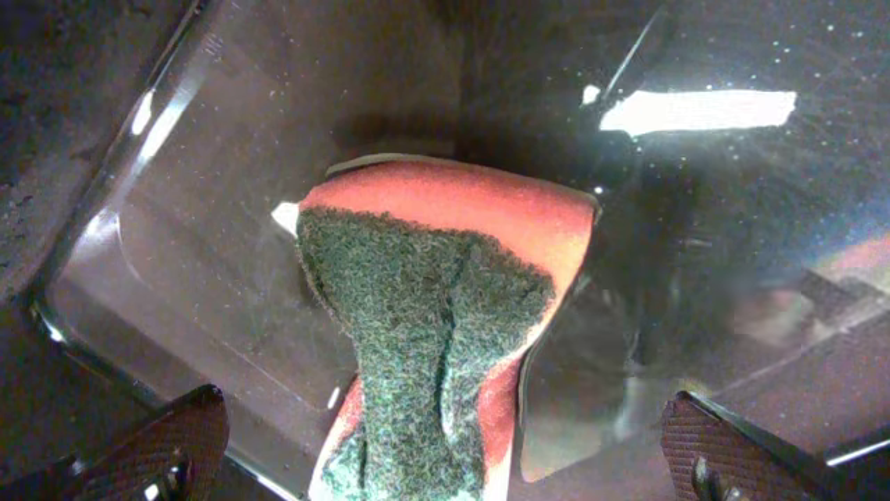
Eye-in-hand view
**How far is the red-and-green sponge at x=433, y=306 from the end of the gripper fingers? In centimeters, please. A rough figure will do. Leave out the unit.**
3

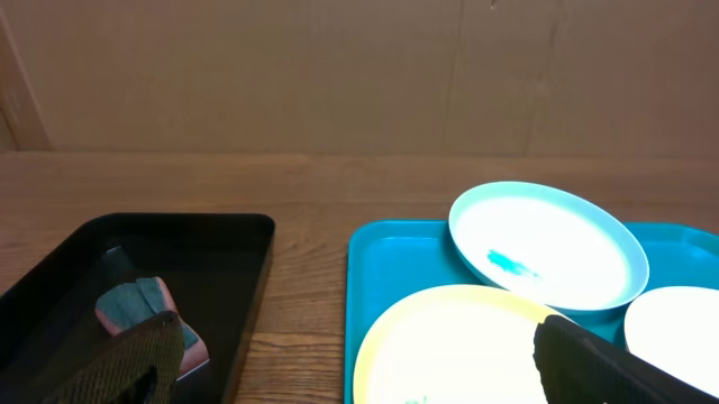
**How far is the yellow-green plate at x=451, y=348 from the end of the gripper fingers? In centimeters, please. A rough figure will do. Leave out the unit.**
22

